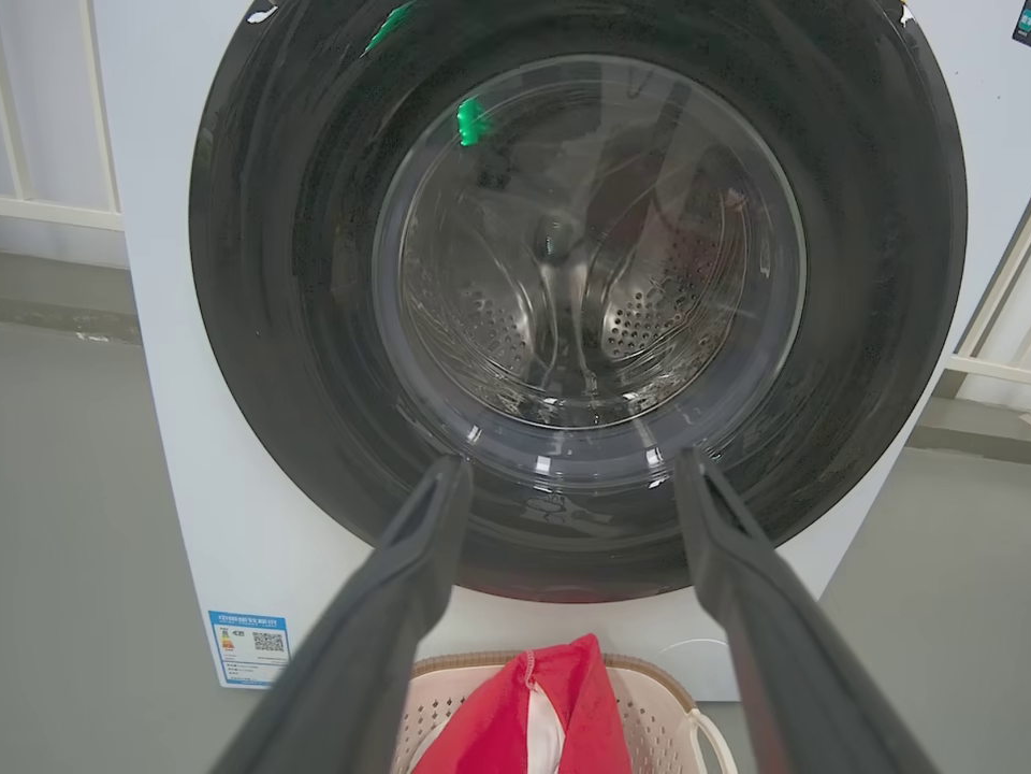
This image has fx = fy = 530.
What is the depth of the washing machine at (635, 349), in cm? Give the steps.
Physical size ≈ 52.1 cm
Endpoints: (145, 349), (947, 349)
Apparent size = 947 − 145 = 802 px
Distance from the camera = focal length × physical size ÷ apparent size = 530 × 52.1 ÷ 802 = 34.4 cm
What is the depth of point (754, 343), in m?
0.385
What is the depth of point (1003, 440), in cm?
115.3
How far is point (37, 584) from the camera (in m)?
0.562
